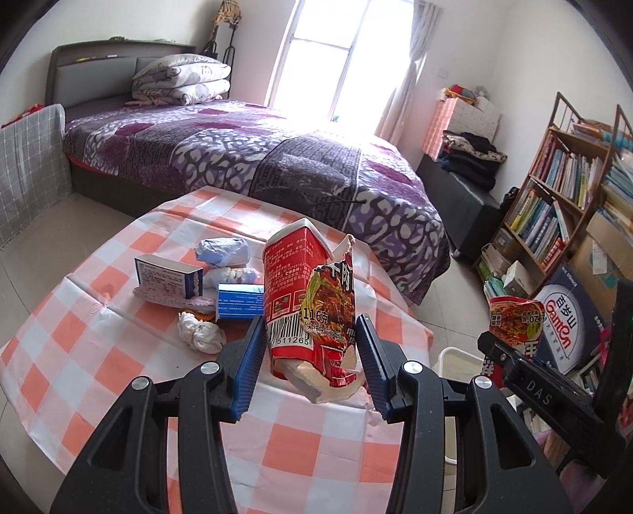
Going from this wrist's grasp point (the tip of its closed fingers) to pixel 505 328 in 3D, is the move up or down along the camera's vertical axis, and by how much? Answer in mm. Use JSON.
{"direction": "down", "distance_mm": 20}

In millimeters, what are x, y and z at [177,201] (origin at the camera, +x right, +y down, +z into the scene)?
(-307, -137, 486)

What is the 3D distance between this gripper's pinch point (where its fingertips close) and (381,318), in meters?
0.290

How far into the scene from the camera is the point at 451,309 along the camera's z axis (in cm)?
89.7

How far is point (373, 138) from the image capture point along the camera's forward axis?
5.184 ft

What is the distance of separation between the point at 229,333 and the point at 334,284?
23.6 cm

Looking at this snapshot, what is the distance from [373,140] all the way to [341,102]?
46.23 inches

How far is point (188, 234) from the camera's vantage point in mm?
416

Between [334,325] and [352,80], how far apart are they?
2.718 meters

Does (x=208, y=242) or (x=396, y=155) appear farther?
(x=396, y=155)

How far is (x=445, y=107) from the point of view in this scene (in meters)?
1.635

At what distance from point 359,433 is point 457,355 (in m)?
0.261

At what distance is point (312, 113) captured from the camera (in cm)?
232.0

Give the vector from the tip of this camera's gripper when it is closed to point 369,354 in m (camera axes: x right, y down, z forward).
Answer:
(0.024, 0.003, -0.039)

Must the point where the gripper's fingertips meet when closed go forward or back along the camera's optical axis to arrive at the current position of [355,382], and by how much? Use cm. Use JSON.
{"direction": "back", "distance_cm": 2.4}

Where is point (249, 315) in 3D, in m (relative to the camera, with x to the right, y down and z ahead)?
(-0.074, 0.064, 0.278)

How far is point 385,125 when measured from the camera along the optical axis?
204.5 cm

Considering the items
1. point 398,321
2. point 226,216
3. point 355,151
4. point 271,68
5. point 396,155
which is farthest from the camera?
point 271,68

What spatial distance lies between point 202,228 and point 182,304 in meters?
0.191

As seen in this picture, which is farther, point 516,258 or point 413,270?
point 516,258

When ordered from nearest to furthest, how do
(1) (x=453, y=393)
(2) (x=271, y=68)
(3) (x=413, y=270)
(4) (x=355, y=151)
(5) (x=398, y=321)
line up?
(1) (x=453, y=393)
(5) (x=398, y=321)
(3) (x=413, y=270)
(4) (x=355, y=151)
(2) (x=271, y=68)

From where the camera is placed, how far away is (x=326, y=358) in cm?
10.0

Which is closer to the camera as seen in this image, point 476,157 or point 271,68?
point 476,157

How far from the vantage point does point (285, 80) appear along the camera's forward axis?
2.114 m

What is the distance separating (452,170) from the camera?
149.8 centimetres

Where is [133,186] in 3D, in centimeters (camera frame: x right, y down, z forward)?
(-63.5, -27.0, 66.6)

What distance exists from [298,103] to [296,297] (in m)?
2.796
